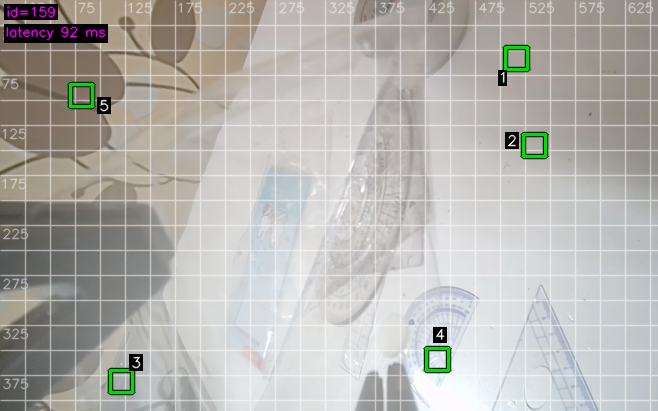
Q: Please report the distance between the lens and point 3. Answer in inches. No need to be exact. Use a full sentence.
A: Judging by eye, point 3 is 25 inches from the camera.
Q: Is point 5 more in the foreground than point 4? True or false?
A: False.
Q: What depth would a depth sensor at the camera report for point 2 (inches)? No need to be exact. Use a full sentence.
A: Point 2 lies at roughly 9 inches from the camera.
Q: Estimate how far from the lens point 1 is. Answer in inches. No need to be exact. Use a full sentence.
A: Seen from the camera, point 1 lies at a depth of 9 inches.
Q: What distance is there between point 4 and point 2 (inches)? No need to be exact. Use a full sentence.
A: A string stretched from point 4 to point 2 would measure 7 inches.
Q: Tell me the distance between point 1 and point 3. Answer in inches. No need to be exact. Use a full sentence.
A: The estimated distance from point 3 to point 1 is 30 inches.
